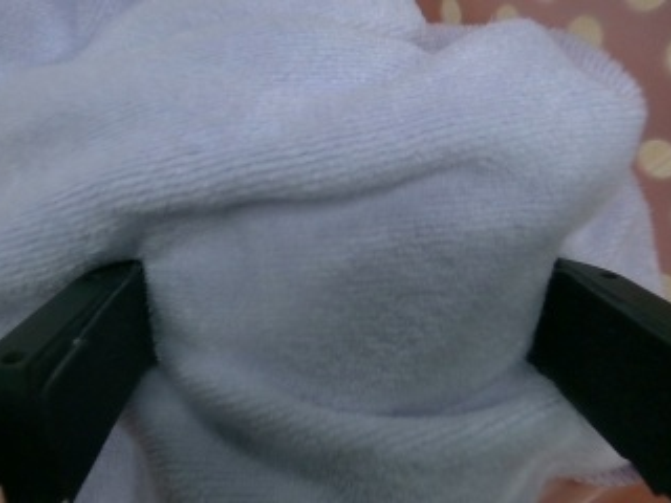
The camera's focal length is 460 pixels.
What's the range from the camera to the spot at pixel 443,302? Roughly is fine.
Answer:
7 cm.
Please compute the straight-line distance between the spot at pixel 133,480 and the spot at pixel 30,149. Roughly is fine.
Answer:
7 cm.
If I'm looking through this camera, how far away is the spot at pixel 30,149? Roughly is fine.
Answer:
8 cm.
The spot at pixel 152,386 to the spot at pixel 374,179, how far? Roughly is fine.
Answer:
6 cm.
The spot at pixel 133,480 — depth? Roughly is fine.
Answer:
10 cm.
which one closer to camera, the spot at pixel 152,386 or the spot at pixel 374,179?
Answer:
The spot at pixel 374,179.
Depth reading at the spot at pixel 294,443? Roughly is fine.
Answer:
8 cm.
